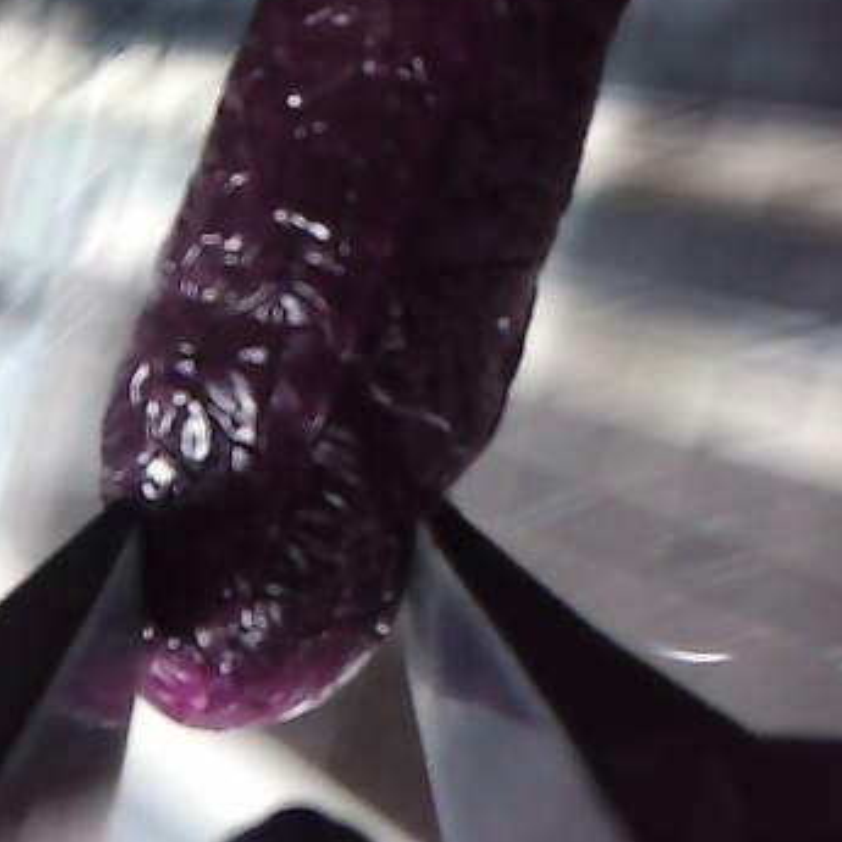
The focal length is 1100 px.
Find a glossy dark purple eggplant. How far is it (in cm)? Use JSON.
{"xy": [316, 377], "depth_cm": 11.1}
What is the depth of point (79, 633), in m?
0.095
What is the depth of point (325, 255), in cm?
11.3
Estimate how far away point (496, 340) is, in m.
0.121
